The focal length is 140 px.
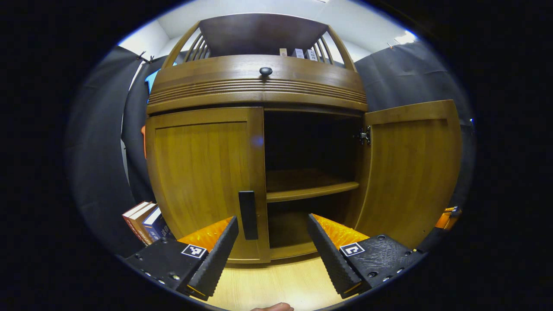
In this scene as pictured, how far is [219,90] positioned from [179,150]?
156 mm

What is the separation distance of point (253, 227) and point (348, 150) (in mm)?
364

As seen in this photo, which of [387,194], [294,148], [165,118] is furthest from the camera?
[294,148]

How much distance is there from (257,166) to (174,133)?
189 millimetres

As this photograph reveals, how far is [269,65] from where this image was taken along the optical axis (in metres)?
0.241

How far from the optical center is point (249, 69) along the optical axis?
0.233 m

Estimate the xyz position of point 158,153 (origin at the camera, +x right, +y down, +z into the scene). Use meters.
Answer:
(-0.245, -0.007, 0.213)

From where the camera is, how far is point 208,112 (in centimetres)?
22.9

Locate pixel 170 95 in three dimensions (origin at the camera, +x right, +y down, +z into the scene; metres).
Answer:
(-0.222, -0.147, 0.198)

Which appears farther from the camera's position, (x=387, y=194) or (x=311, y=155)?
(x=311, y=155)

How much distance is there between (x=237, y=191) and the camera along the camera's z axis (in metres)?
0.274

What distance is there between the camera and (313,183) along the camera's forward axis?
1.241 feet

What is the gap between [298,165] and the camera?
63.6 centimetres

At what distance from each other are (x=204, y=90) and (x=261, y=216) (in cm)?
33.5

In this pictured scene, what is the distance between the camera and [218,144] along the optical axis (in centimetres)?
24.7

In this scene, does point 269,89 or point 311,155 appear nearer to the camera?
point 269,89

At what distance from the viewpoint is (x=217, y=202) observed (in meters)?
0.267

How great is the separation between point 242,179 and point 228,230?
168mm

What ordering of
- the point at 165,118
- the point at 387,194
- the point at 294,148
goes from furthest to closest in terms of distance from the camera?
the point at 294,148
the point at 387,194
the point at 165,118

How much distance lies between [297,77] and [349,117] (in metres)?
0.183

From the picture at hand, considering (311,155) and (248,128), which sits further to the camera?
(311,155)

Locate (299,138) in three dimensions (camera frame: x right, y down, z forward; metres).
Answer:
(0.106, -0.094, 0.612)

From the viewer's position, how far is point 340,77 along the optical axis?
0.280 m
